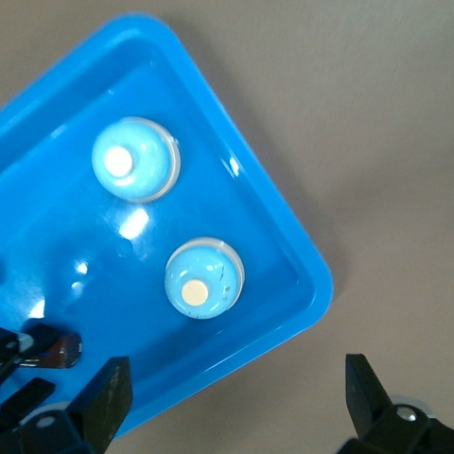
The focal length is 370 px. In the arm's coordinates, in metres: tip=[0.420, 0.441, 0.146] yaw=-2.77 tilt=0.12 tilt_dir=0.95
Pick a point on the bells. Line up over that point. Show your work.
Bells: at (204, 279)
Spot straight below the gripper: (264, 267)
Gap right in the image: about -0.042 m
Gap up in the image: about 0.002 m
Image right, in the arm's axes = (cos(yaw), sin(yaw)) = (cos(-2.77), sin(-2.77)) = (-0.932, -0.363)
Image up, in the arm's axes = (-sin(yaw), cos(yaw)) = (0.363, -0.932)
Move = gap right * image right + gap up * image up = -0.042 * (-0.932, -0.363) + 0.002 * (0.363, -0.932) = (0.040, 0.013) m
New position = tip + move = (0.420, 0.441) + (0.040, 0.013) = (0.460, 0.454) m
Distance to move = sqrt(0.040^2 + 0.013^2) = 0.042 m
Lined up before moving (within 0.02 m)? 0.042 >= 0.02, so no
